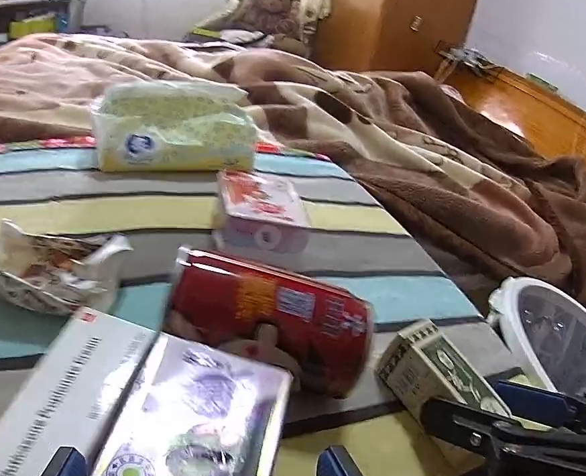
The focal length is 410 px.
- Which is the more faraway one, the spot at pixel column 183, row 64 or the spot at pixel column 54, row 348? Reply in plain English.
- Of the two, the spot at pixel column 183, row 64 and the spot at pixel column 54, row 348, the farther is the spot at pixel column 183, row 64.
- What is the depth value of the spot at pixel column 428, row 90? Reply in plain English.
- From the viewpoint of this photo, the spot at pixel column 428, row 90 is 114.2 cm away.
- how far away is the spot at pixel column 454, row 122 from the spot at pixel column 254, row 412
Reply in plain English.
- A straight line from the spot at pixel column 254, row 412 to the spot at pixel column 454, row 122 would be 117.2 cm long.
